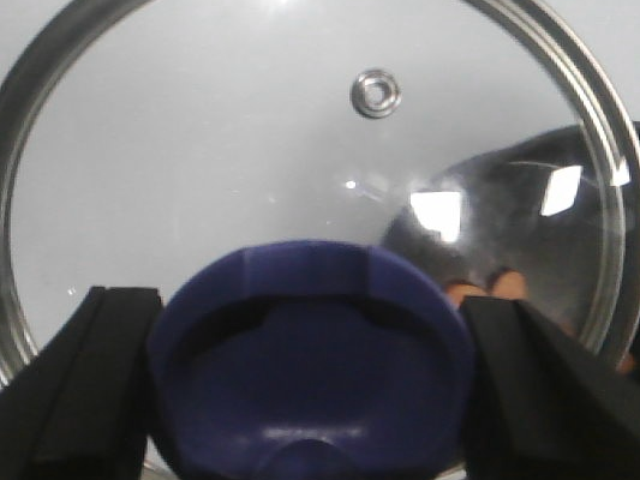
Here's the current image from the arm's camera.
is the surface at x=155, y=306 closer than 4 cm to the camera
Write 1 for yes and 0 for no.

0

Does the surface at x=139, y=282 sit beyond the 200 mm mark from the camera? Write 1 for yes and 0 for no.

1

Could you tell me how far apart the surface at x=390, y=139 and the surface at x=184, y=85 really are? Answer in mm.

106 mm

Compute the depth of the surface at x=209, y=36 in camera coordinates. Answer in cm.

28.1 cm

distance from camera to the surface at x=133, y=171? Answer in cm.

28.5 cm

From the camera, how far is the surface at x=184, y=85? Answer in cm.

28.3 cm

